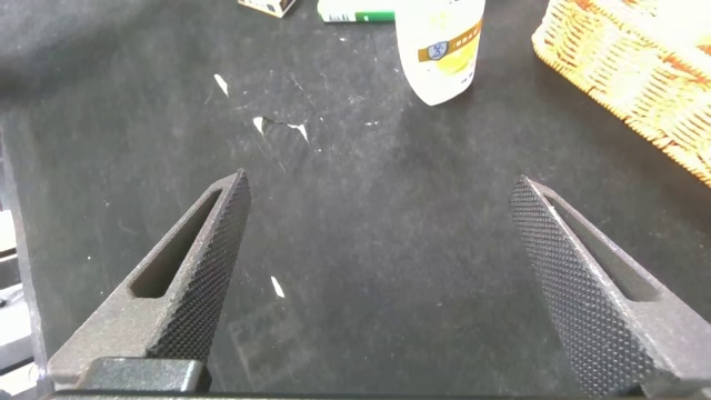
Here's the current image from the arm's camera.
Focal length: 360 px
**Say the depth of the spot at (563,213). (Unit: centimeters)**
About 10.3 cm from the camera.

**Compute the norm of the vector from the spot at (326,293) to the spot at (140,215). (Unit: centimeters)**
Looks like 18.2 cm.

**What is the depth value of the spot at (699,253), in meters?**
Around 0.214 m.

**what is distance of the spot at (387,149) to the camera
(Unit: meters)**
About 0.286 m from the camera.

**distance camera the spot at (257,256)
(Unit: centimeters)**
About 27.3 cm.

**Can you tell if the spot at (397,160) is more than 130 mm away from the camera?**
Yep.

